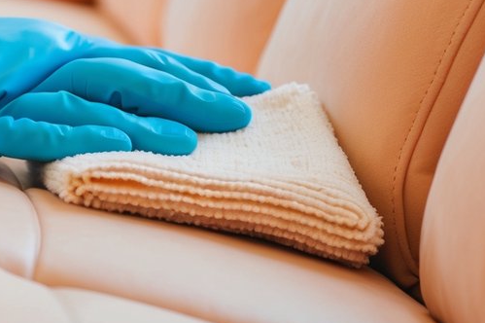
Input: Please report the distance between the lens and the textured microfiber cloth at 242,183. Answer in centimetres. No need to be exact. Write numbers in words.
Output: Eighty-one centimetres
